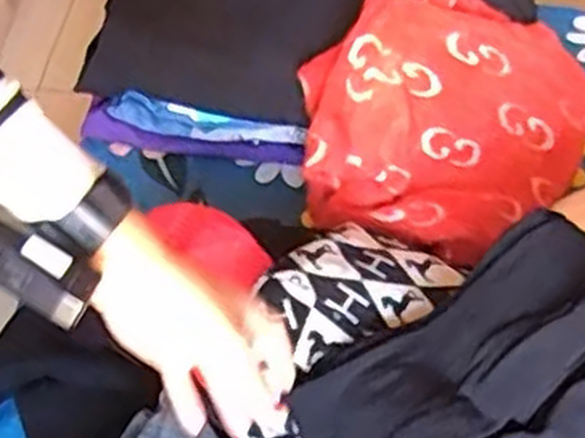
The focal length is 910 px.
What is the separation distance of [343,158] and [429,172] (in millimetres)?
93

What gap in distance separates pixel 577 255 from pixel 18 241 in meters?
0.416

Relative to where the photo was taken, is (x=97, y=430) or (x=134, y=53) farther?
(x=134, y=53)

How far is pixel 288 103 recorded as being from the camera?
95.4 cm

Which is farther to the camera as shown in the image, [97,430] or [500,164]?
[500,164]

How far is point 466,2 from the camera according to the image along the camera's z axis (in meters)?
0.966

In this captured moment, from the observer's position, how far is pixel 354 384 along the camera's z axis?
2.342 feet

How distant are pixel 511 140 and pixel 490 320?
321mm

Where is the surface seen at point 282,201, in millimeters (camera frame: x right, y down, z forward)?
(-13, -20, 1028)

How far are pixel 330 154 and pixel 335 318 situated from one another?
208mm

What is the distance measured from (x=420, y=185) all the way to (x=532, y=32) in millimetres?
225

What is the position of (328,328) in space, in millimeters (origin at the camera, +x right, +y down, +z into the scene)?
(29, 90, 750)

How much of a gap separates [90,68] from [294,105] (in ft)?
0.773

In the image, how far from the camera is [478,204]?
0.926 meters

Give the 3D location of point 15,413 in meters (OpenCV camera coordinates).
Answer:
(-0.274, 0.191, 0.879)

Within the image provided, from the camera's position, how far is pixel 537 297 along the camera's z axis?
0.683 metres

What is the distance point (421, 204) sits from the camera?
90.2 centimetres

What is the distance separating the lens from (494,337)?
26.93 inches

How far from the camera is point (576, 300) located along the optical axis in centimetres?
65.4

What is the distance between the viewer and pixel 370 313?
77.3 centimetres
